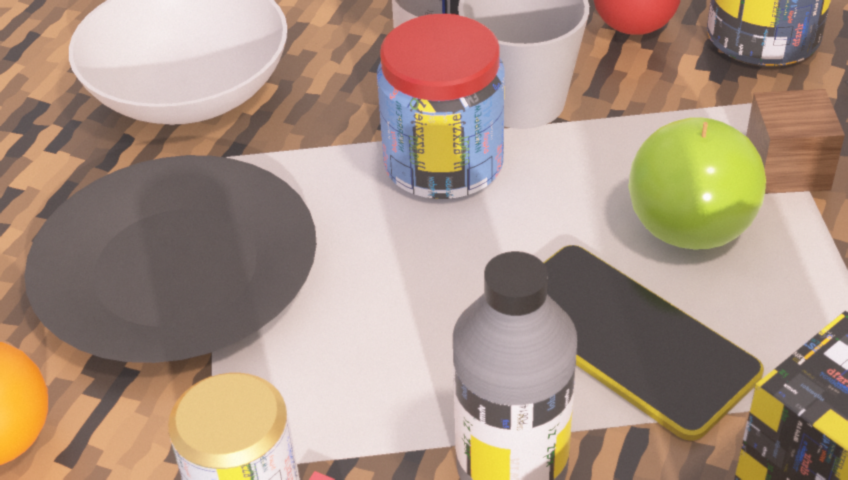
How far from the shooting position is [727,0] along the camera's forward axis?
0.934m

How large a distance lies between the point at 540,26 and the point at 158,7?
0.953ft

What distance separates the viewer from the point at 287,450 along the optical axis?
58.9 centimetres

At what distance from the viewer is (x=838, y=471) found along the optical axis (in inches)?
23.12

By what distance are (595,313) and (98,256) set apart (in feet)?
1.042

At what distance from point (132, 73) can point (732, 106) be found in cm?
43.8

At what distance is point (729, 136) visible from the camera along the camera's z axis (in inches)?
31.12

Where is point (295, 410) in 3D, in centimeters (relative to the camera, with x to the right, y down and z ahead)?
(-7.4, 9.8, 74.9)

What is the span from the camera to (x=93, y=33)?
3.142ft

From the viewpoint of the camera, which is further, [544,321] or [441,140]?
[441,140]

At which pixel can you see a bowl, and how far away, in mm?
(177,55), 987 mm

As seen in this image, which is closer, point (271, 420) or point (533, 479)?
point (271, 420)

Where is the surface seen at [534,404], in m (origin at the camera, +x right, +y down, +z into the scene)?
(0.054, 0.080, 0.635)

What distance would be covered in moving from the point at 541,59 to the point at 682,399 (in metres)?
0.254

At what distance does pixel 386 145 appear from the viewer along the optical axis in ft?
2.821

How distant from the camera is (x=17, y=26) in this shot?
1029 mm

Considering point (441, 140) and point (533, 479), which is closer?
point (533, 479)

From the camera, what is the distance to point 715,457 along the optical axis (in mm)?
716

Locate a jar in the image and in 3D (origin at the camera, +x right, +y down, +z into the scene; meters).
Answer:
[441,106], at (0.011, -0.083, 0.810)
